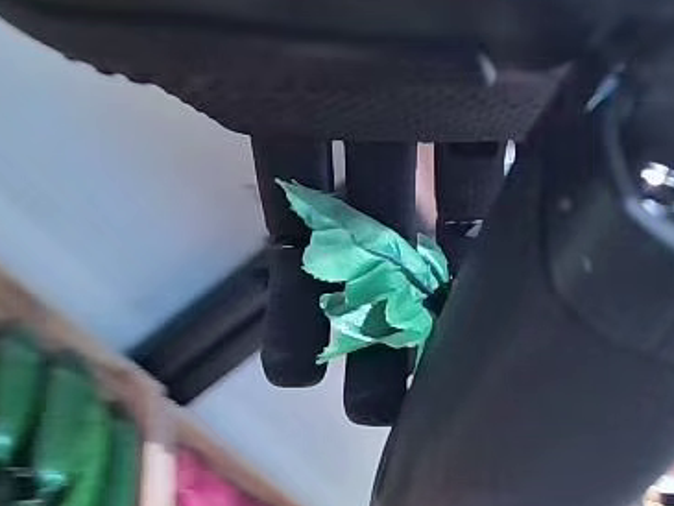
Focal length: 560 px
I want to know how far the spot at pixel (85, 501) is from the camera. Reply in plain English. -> The distance between the lens and the spot at pixel (85, 501) is 18.8 inches.
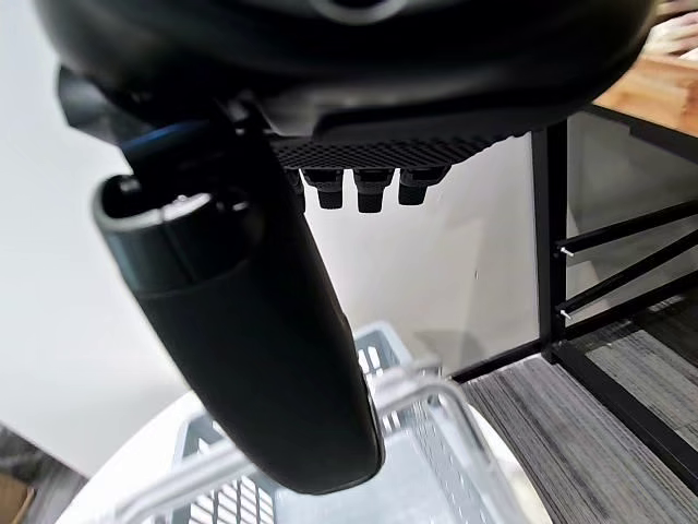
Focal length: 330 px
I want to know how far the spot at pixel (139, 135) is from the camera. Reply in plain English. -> The distance between the lens and the spot at pixel (139, 135) is 2.0 inches.
